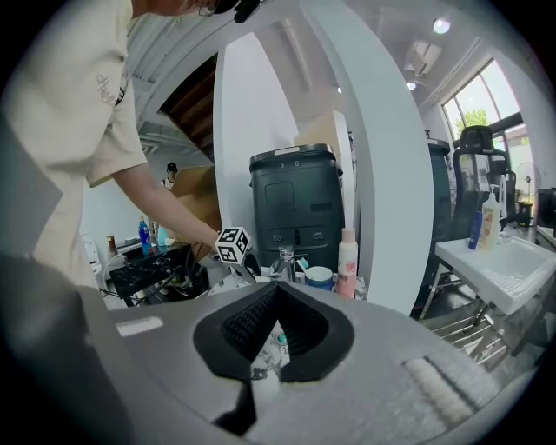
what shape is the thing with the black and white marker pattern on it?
It's a cube.
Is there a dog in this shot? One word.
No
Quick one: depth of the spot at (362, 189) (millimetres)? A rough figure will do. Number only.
470
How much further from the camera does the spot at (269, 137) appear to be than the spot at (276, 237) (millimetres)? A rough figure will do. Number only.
647
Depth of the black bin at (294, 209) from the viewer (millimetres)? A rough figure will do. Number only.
692
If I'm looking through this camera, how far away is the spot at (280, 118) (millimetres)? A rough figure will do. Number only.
1759
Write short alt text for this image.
Fisheye gripper view of a cluttered workspace with a person in a pale short-sleeved shirt reaching in from the left.
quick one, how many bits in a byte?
Eight bits
